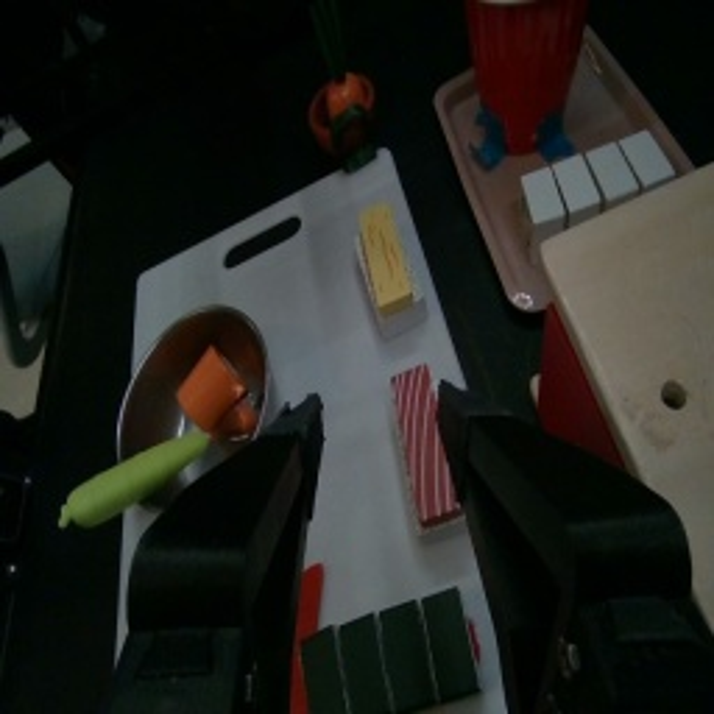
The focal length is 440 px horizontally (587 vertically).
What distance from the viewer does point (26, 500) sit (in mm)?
373

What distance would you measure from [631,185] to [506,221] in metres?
0.089

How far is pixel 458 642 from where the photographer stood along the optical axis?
0.694 ft

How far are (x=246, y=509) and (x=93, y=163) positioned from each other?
645 mm

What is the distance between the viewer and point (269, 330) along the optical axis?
1.230ft

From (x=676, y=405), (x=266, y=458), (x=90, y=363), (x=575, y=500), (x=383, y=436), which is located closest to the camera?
(x=575, y=500)

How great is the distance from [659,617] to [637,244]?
165mm

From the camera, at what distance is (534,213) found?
0.308 metres

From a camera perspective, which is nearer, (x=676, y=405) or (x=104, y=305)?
(x=676, y=405)

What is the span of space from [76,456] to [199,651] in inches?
15.21

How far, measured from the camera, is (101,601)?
0.319m

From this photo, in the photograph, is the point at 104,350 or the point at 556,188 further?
the point at 104,350

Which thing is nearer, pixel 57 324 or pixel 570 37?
pixel 570 37

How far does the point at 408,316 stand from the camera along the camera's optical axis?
327 mm

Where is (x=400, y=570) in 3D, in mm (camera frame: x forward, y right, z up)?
(268, 25, -99)

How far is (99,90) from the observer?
1.955 feet

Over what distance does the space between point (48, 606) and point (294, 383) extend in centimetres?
22.4

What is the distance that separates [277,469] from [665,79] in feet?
1.444

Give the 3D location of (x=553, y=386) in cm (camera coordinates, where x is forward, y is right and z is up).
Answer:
(23.9, 10.6, -1.3)

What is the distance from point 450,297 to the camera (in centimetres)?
34.2

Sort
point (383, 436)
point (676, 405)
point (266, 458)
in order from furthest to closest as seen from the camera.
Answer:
1. point (383, 436)
2. point (676, 405)
3. point (266, 458)

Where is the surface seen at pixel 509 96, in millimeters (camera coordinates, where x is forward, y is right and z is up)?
(343, 118, 153)

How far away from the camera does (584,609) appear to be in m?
0.070
